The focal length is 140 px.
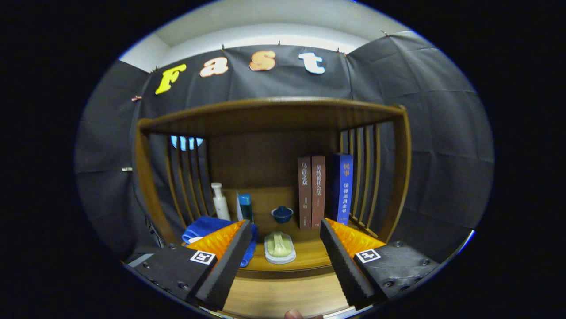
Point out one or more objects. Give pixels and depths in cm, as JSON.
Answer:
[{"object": "white dish", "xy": [279, 247], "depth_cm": 28.2}, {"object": "teal box", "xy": [244, 206], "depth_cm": 42.6}, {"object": "small blue lidded bowl", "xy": [281, 214], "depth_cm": 45.9}, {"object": "blue cloth", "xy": [203, 226], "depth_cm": 30.8}, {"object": "white bottle", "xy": [219, 201], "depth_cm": 42.3}]

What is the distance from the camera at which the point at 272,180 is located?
0.55 meters

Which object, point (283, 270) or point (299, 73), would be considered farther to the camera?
point (299, 73)

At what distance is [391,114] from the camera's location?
217 mm

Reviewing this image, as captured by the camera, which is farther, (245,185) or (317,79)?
(317,79)

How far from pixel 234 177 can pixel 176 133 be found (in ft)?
0.98

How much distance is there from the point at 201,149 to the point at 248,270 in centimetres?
49.0

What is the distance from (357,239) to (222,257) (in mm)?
101

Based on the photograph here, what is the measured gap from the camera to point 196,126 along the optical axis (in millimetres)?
273

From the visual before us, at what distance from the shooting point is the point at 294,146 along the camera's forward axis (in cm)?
54.2

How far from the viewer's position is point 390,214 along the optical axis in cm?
25.0

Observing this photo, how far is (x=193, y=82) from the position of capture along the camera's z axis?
2.404ft

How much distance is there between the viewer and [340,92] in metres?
0.87

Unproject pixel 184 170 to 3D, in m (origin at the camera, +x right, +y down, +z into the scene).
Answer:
(-0.320, 0.017, 0.372)

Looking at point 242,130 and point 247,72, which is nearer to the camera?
point 242,130

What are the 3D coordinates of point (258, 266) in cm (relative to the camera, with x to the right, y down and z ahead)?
(-6.5, 27.1, 25.2)

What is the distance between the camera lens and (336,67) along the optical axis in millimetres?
844

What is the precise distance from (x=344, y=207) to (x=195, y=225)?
429mm
